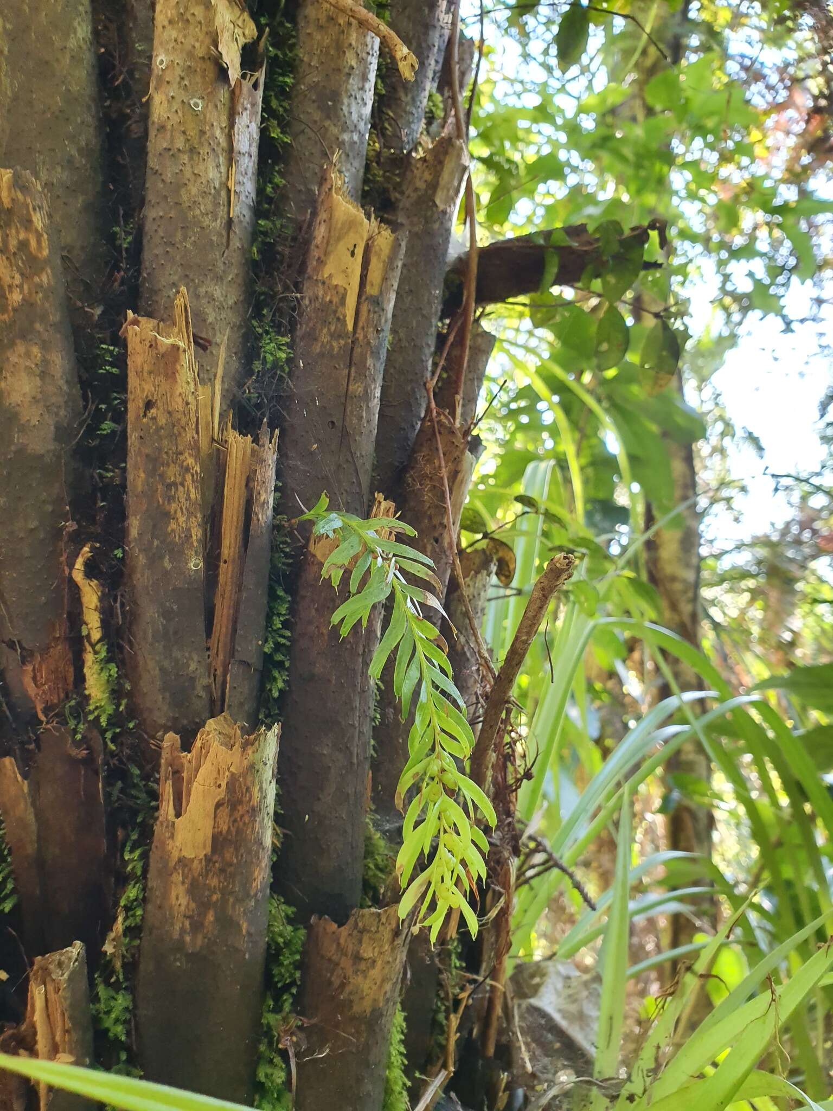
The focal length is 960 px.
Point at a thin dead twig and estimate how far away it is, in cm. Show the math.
Location: (516, 663)
Endpoints: (473, 779), (560, 552)
Size in pixels = √((560 - 473)² + (779 - 552)²) = 243 px
Physical size ≈ 6.4 cm
Distance = focal length × physical size / size in pixels = 960 × 6.4 / 243 = 25.3 cm
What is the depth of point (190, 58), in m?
0.263
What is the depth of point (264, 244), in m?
0.288
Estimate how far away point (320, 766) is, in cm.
26.4
